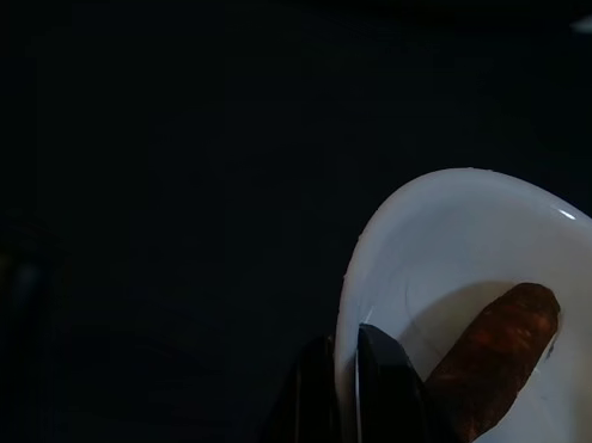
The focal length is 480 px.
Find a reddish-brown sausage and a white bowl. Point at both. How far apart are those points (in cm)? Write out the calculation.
Reddish-brown sausage: pixel (493, 352), depth ~ 14.5 cm
White bowl: pixel (541, 376), depth ~ 17.2 cm
Gap across the image ~ 3.2 cm
Depth gap = 17.2 - 14.5 = 2.7 cm
Distance = sqrt(gap across the image**2 + depth gap**2) = sqrt(3.2**2 + 2.7**2) = 4.2 cm
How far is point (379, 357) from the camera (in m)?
0.09
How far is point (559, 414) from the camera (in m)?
0.16
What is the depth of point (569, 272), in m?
0.17
